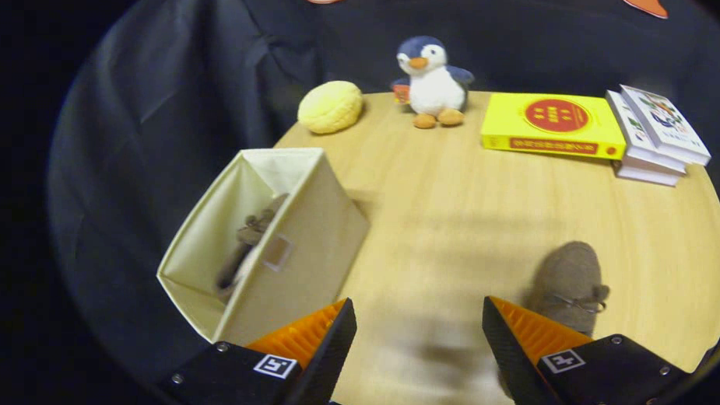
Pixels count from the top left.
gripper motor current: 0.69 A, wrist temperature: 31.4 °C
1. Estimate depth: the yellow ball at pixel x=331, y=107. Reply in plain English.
Depth: 22.0in.
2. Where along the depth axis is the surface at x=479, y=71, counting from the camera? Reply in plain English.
Looks like 22.0in.
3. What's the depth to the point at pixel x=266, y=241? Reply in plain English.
Its depth is about 8.9in.
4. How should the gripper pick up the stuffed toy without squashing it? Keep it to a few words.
Grip its body gently
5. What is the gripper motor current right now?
The gripper motor current is 0.69 A.
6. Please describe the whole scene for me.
A light wooden table holds several items, including a plush penguin, a rounded yellow object, some books, a brown shoe and a cream-colored bin with something inside. Dark fabric surrounds the table. Two gripper fingers with orange pads reach in from the bottom of the view.
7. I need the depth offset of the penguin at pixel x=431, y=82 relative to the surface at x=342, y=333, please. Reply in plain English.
The penguin at pixel x=431, y=82 sits 13.1in further back.
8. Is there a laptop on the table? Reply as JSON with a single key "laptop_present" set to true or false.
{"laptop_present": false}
